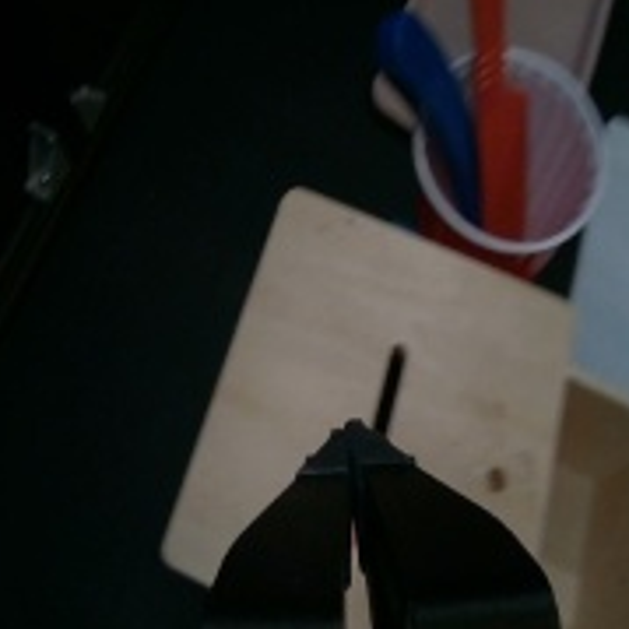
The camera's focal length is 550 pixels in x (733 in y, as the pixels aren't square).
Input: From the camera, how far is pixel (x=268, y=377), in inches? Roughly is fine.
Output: Looks like 10 in.
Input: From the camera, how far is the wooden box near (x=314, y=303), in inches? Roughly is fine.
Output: Looks like 10 in.
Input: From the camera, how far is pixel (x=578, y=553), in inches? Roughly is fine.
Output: Looks like 13 in.
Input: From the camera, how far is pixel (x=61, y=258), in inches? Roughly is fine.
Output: Looks like 16 in.
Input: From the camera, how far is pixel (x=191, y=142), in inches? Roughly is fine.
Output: Looks like 17 in.
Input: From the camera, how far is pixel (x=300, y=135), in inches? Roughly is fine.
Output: Looks like 17 in.
